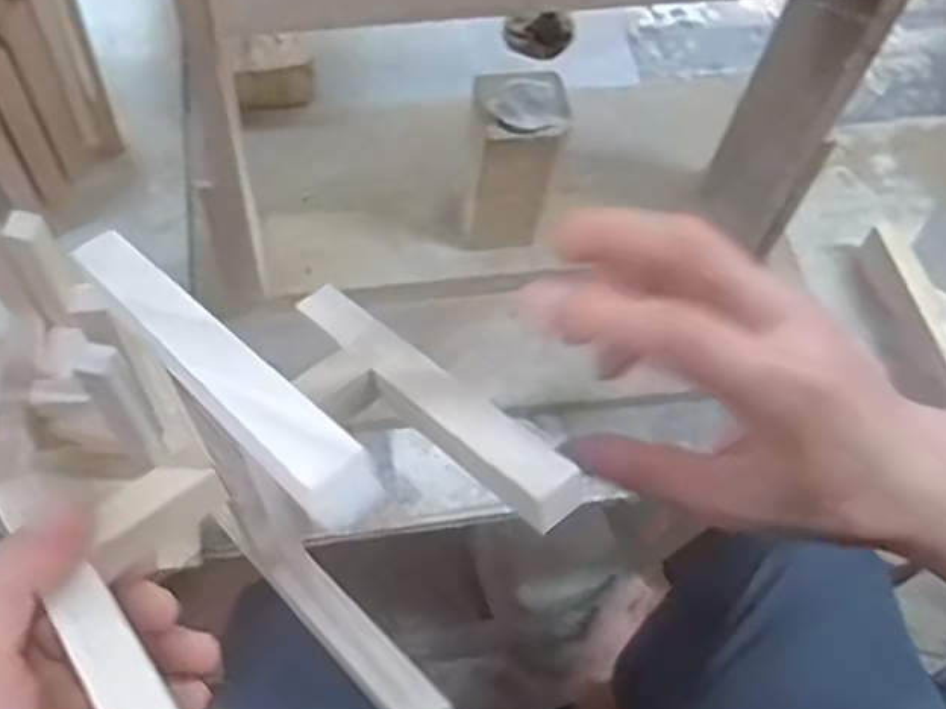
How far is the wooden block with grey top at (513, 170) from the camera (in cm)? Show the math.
Edge pixels: (523, 71), (516, 246)
Physical size ≈ 12.1 cm
Size in pixels = sqrt((523 - 516)^2 + (246 - 71)^2) = 175 px
Focal length ≈ 880 px
Distance from the camera = focal length * physical size / size in pixels = 880 * 12.1 / 175 = 60.8 cm
